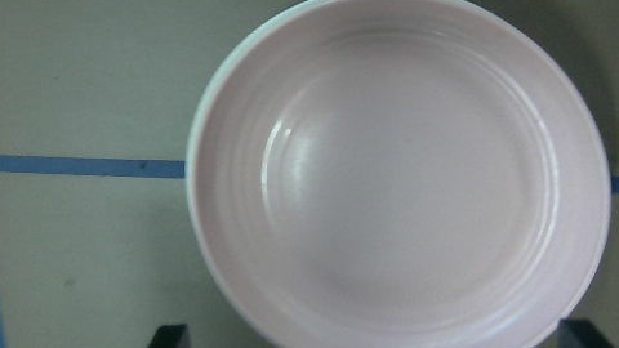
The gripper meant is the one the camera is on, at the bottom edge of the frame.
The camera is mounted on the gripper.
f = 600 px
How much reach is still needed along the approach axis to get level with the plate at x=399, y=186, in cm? about 16.1 centimetres
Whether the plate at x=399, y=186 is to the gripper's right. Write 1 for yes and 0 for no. 1
